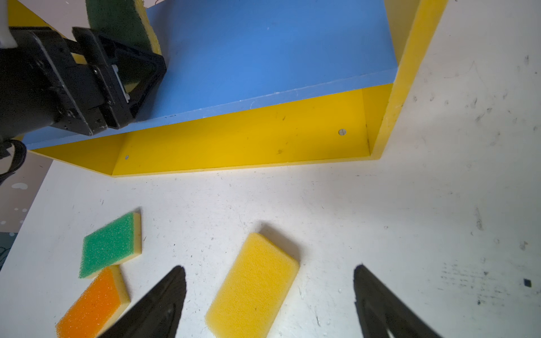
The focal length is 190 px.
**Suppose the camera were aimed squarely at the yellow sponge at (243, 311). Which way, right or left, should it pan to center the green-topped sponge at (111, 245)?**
left

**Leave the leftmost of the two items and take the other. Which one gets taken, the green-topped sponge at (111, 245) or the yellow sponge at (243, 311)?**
the yellow sponge

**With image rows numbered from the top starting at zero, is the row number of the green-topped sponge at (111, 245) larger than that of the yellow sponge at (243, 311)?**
no

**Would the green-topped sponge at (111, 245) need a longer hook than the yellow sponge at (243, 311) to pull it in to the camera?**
yes

